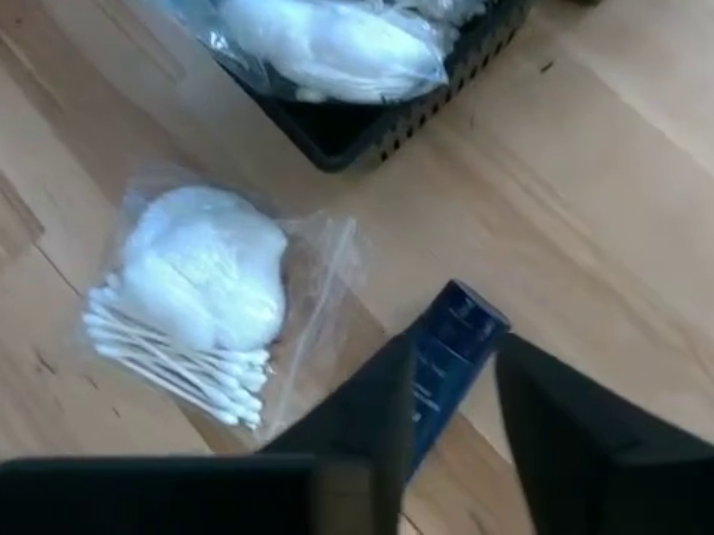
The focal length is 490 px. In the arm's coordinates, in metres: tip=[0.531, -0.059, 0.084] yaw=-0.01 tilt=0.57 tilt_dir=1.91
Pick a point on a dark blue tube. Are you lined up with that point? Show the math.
Dark blue tube: at (454, 330)
Going straight down, the gripper lands at: (484, 351)
Offset right in the picture ≈ -0.010 m
Offset up in the picture ≈ 0.007 m
Picture right, in the arm's axes = (cos(yaw), sin(yaw)) = (cos(-0.01), sin(-0.01)) = (1.000, -0.010)
Picture up, in the arm's axes = (-sin(yaw), cos(yaw)) = (0.010, 1.000)
Move = offset right × picture right + offset up × picture up = -0.010 × (1.000, -0.010) + 0.007 × (0.010, 1.000) = (-0.010, 0.007) m
Target = tip + move = (0.531, -0.059) + (-0.010, 0.007) = (0.521, -0.052) m
Distance to move = √((-0.010)² + 0.007²) = 0.012 m
Lined up (within 0.02 m)? 0.012 < 0.02, so yes
